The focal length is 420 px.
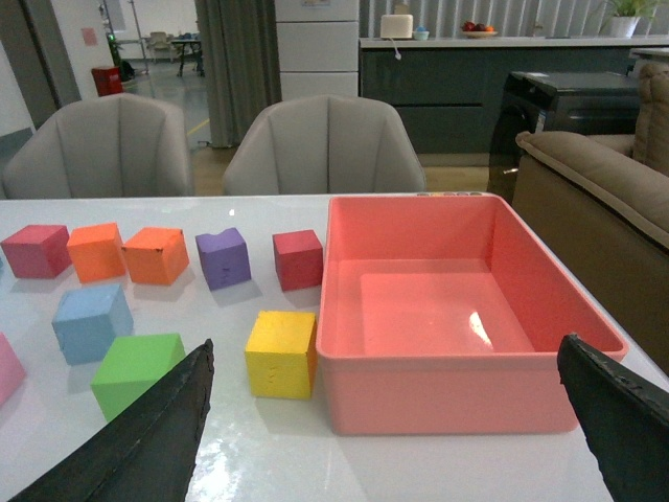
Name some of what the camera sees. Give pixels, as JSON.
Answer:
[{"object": "small pinkish sheet", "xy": [86, 36]}]

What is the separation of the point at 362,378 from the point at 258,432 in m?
0.125

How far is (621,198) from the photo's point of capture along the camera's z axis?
3.562 ft

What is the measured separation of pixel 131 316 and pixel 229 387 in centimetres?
17.7

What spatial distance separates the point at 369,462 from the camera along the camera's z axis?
0.355 meters

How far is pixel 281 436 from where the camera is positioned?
0.378 metres

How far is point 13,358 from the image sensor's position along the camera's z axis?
1.385 feet

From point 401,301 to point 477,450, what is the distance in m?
0.219

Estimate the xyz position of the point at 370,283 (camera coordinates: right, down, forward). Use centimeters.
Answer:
(5.0, 3.9, 58.1)

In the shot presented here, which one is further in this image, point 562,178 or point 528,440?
point 562,178

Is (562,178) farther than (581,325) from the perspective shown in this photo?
Yes

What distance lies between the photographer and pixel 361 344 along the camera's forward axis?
478 mm

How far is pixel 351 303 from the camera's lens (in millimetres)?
545

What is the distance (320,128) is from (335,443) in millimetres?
842

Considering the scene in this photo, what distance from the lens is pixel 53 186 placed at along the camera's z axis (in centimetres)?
103.0

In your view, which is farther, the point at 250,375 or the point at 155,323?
the point at 155,323

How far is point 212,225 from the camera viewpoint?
76.1 cm

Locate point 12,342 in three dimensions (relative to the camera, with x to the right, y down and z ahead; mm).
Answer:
(-386, 103, 493)
